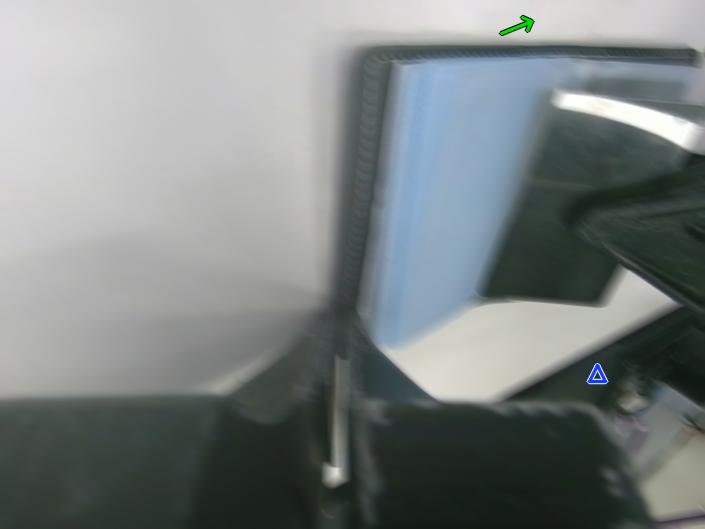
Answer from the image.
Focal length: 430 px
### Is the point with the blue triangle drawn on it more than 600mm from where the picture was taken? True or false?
false

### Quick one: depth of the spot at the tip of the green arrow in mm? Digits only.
129

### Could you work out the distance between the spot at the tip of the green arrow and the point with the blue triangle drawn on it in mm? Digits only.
275

